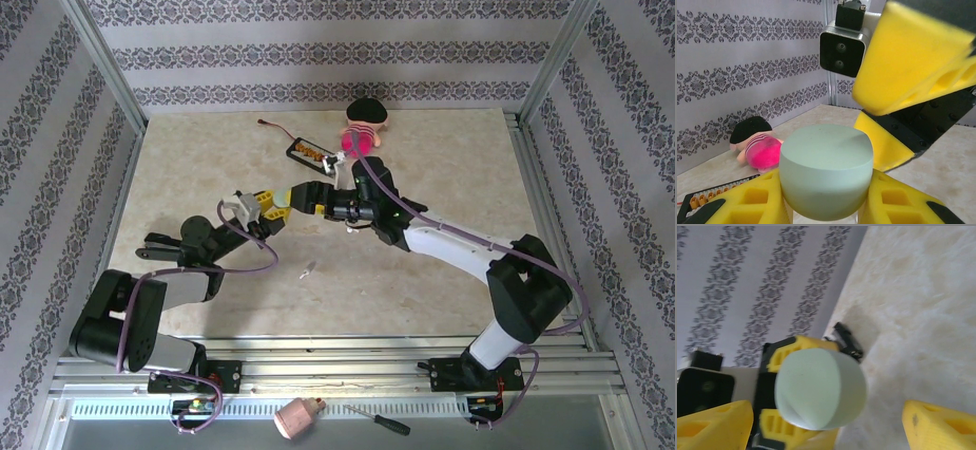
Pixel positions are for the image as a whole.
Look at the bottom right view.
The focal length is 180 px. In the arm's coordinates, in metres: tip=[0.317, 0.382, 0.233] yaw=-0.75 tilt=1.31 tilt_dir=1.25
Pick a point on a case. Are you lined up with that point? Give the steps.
Case: at (817, 389)
Spot straight below the gripper: (827, 409)
Gap right in the picture: about 0.008 m, ignoring height (the point only appears left of the landing spot because of the viewpoint)
Gap up in the picture: about 0.006 m
Picture right, in the arm's axes = (cos(yaw), sin(yaw)) = (cos(-0.75), sin(-0.75)) = (0.732, -0.682)
Picture up, in the arm's axes = (-sin(yaw), cos(yaw)) = (0.682, 0.732)
Move = gap right * picture right + gap up * picture up = 0.008 * (0.732, -0.682) + 0.006 * (0.682, 0.732) = (0.010, -0.001) m
New position = tip + move = (0.317, 0.382) + (0.010, -0.001) = (0.327, 0.381) m
Length of the move = sqrt(0.010^2 + (-0.001)^2) = 0.010 m
Lined up (within 0.02 m)? 0.010 < 0.02, so yes
